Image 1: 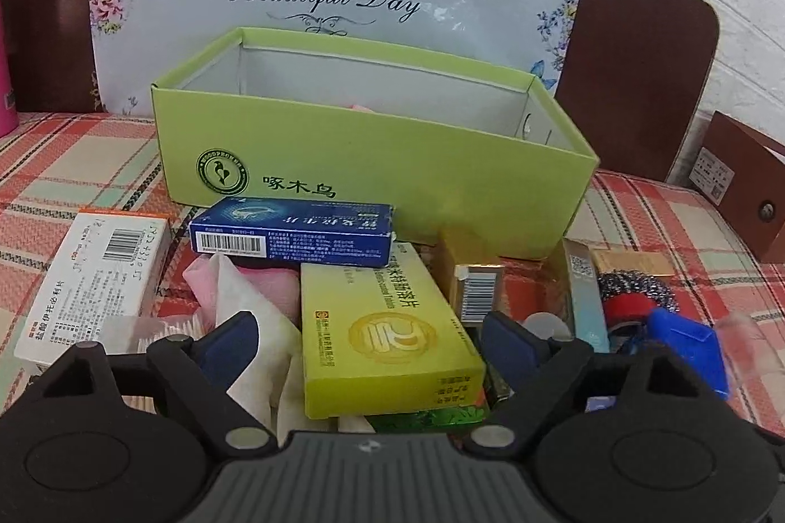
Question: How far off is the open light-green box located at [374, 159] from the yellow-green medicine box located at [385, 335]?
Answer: Estimated: 0.114 metres.

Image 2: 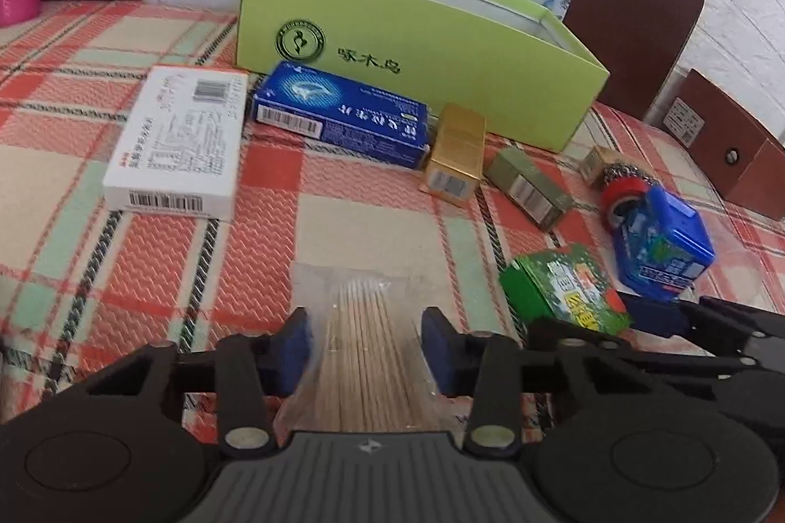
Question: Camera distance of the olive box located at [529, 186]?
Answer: Roughly 0.254 metres.

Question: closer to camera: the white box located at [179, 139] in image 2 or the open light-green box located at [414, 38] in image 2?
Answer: the white box

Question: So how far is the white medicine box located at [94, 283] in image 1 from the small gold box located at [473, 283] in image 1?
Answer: It's about 0.195 metres.

